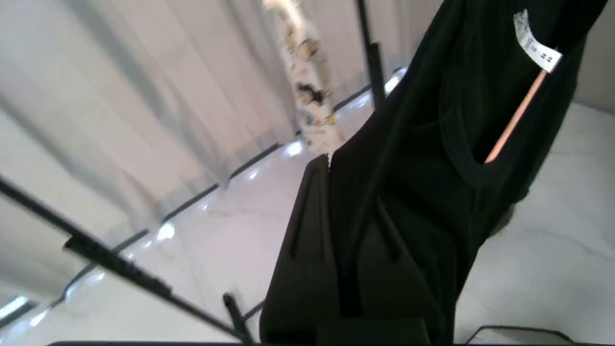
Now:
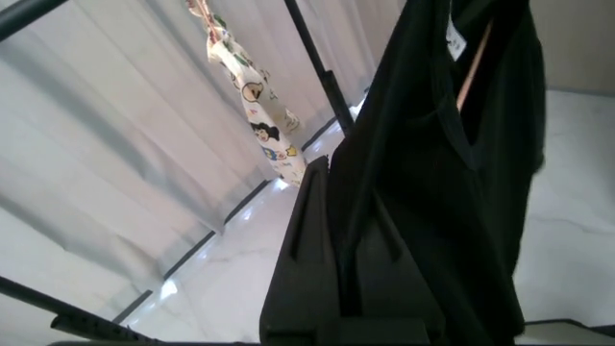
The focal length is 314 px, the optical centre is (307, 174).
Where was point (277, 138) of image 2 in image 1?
[320, 103]
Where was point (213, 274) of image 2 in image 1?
[212, 226]
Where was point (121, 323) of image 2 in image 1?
[119, 255]
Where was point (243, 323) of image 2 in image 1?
[237, 279]
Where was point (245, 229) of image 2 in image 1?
[249, 188]
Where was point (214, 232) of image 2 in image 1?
[218, 185]
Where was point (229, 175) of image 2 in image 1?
[242, 132]
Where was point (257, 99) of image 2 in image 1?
[310, 58]
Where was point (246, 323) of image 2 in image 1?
[240, 279]
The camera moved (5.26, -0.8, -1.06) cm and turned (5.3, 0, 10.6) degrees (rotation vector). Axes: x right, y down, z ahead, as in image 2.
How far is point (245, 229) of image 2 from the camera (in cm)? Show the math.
Match in image 1: (249, 188)
Lens distortion: small
With the camera's turn undone = (249, 188) rotated by (-5.3, 0, -10.6) degrees = (255, 228)
Shift in x = 255 - 245 = 10 px
Pixels from centre = 255 - 307 = -52 px
Depth = (focal length * move right - pixels from centre * move ahead) / shift = (314 * 5.26 - (-52) * (-1.06)) / 10 = (1651.64 - 55.12) / 10 = 1596.52 / 10 = 159.7 cm
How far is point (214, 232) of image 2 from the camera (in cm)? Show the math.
Match in image 1: (218, 185)
Lens distortion: small
With the camera's turn undone = (218, 185) rotated by (-5.3, 0, -10.6) degrees = (223, 231)
Shift in x = 223 - 214 = 9 px, too small to triangulate
Depth: about 162.4 cm
